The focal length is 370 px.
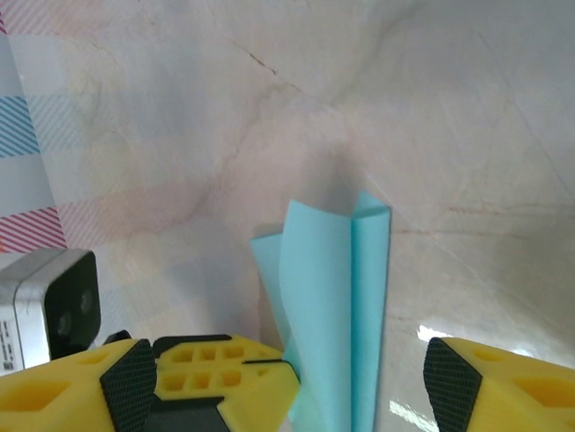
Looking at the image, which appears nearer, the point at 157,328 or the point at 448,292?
the point at 448,292

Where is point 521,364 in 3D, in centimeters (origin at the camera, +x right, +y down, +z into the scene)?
(4.7, 2.9, 7.3)

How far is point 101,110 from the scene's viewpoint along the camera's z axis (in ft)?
0.961

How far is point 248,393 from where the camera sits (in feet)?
0.489

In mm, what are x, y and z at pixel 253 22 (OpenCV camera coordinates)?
(-13, -75, 143)

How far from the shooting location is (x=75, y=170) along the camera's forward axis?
40.6 cm

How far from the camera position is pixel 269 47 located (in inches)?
5.51

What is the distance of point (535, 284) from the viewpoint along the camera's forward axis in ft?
0.307

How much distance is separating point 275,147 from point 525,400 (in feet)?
0.387

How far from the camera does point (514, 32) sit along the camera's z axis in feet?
0.273

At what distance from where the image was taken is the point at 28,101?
1.642ft

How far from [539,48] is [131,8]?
215mm

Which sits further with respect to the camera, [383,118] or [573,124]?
[383,118]

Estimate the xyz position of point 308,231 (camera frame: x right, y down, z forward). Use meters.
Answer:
(0.007, 0.005, 0.125)

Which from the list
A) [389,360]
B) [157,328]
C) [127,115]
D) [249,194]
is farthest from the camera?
[157,328]

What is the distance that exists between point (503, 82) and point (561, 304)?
0.056 metres

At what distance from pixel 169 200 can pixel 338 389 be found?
160 mm

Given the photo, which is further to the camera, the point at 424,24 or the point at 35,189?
the point at 35,189

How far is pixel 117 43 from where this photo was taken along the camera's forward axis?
239 millimetres

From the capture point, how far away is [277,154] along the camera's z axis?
152 mm

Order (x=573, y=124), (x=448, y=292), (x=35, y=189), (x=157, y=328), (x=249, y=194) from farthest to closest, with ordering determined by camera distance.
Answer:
(x=35, y=189) → (x=157, y=328) → (x=249, y=194) → (x=448, y=292) → (x=573, y=124)

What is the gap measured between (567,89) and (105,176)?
33.7 centimetres

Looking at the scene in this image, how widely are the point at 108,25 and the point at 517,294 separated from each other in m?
0.274
